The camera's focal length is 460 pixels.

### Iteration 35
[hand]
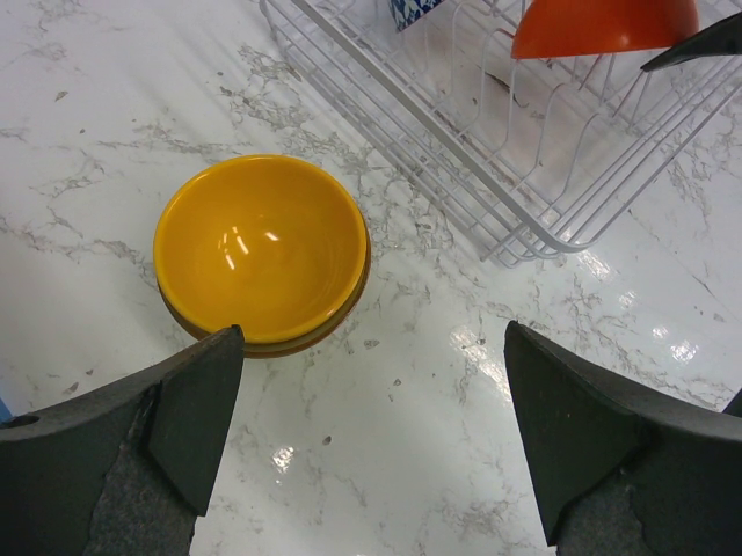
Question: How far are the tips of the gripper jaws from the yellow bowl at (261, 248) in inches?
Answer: 5.8 inches


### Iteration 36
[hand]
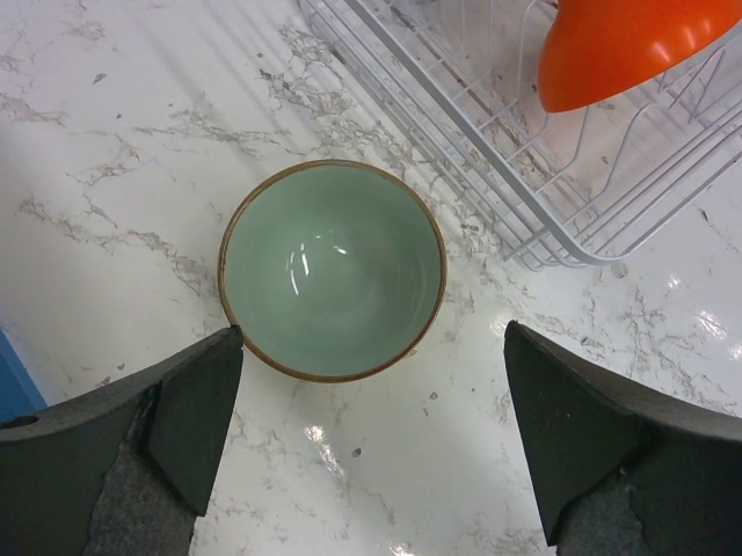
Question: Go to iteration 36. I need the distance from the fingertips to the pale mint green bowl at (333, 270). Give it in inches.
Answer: 5.6 inches

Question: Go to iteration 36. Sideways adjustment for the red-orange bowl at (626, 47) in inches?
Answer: 5.2 inches to the right

